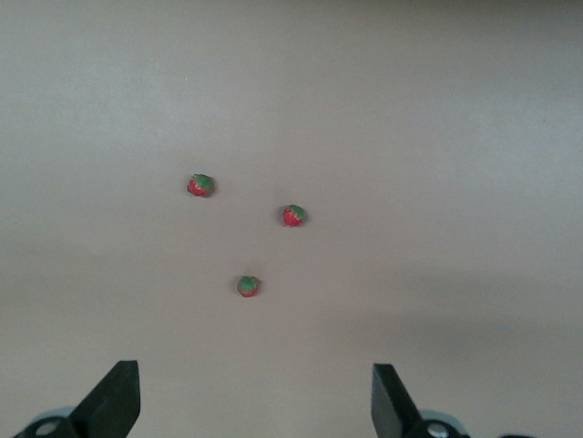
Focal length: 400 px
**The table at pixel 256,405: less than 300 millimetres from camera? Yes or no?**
No

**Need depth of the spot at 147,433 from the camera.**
Close to 665 millimetres.

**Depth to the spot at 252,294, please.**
Maybe 612 millimetres.

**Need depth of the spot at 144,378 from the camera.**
Maybe 651 millimetres.

